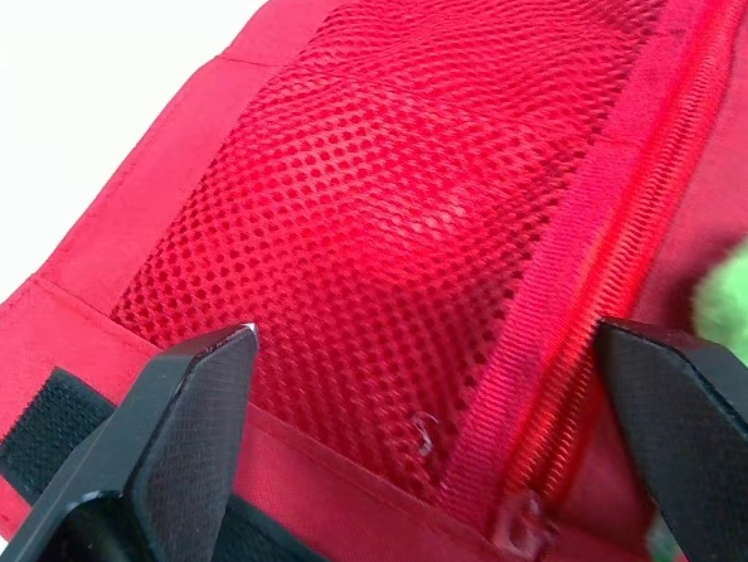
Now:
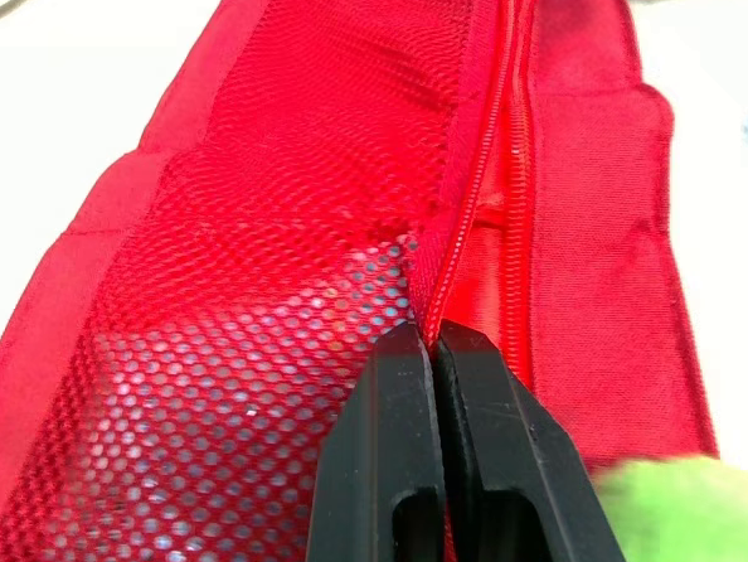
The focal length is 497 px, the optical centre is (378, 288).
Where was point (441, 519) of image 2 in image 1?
on the gripper
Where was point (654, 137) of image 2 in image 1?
out of view
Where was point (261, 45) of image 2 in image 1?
out of view
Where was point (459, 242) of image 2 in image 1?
moved
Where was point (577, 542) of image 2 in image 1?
on the gripper
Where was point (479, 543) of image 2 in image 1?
on the gripper
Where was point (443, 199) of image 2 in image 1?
moved
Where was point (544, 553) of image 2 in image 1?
on the gripper
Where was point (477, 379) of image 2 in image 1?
on the gripper
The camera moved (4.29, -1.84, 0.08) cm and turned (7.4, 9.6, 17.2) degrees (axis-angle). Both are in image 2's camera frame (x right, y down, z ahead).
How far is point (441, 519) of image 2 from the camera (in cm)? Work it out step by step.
Match in image 1: it moves with the camera, so can't triangulate
Estimated depth ≈ 5.7 cm
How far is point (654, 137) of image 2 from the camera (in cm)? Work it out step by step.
Match in image 1: out of view, so can't triangulate
Estimated depth ≈ 13.6 cm
